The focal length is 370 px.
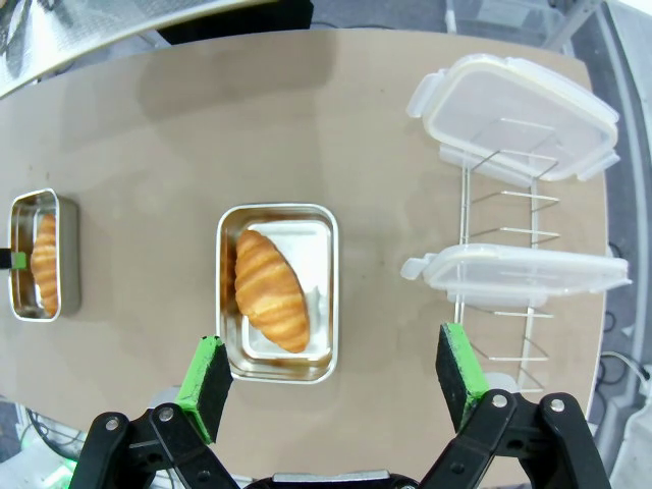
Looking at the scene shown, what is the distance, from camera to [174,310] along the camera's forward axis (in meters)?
0.441

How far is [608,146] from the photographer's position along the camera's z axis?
0.922ft

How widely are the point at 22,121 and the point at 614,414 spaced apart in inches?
84.14

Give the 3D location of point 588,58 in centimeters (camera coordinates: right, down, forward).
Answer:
(118.8, -88.1, 121.0)

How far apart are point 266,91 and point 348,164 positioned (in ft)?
0.471

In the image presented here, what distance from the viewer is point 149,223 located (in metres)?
0.446

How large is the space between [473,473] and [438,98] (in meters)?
0.311

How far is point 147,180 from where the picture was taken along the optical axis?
1.470 ft

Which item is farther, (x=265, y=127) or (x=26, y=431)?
(x=26, y=431)

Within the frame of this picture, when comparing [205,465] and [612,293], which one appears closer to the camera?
[205,465]

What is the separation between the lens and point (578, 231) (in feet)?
1.284

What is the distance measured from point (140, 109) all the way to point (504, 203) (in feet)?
1.632

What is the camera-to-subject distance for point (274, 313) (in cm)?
38.2

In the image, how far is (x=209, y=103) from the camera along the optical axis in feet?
1.447

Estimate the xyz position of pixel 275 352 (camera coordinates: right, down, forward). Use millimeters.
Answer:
(-59, 117, 424)

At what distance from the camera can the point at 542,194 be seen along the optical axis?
39.6 cm

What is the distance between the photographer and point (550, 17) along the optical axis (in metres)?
1.156

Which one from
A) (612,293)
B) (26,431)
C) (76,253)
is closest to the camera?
(76,253)

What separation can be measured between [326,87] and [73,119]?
15.82 inches

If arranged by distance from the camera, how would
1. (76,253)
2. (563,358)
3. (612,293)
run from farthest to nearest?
(612,293)
(76,253)
(563,358)

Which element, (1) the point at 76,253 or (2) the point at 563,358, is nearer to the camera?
(2) the point at 563,358

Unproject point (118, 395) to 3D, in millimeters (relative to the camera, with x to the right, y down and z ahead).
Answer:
(-298, 205, 450)

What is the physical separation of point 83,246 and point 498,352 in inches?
22.62
